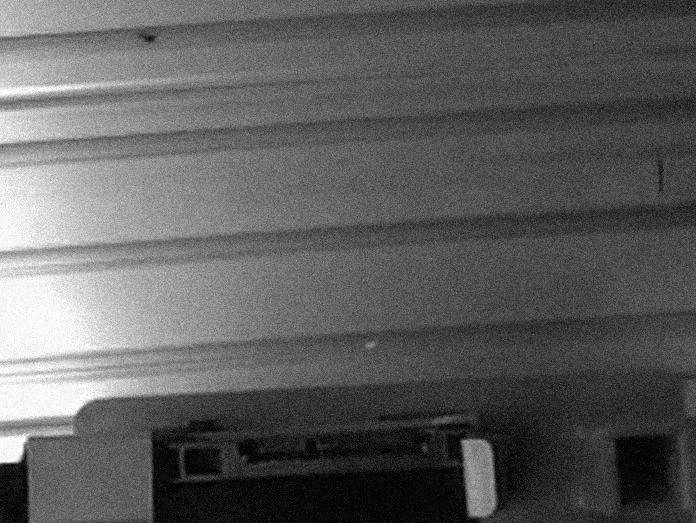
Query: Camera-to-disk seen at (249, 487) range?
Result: 0.219 metres
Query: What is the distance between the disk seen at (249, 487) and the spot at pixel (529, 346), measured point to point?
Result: 0.182 metres
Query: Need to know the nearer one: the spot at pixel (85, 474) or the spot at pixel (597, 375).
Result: the spot at pixel (85, 474)
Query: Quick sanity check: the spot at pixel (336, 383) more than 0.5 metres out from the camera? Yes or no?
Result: no
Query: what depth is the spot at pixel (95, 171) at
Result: 0.393 metres
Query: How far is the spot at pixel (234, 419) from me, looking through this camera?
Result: 0.371 metres
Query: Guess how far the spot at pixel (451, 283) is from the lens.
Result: 0.382 metres
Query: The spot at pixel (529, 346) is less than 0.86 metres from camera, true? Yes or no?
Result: yes
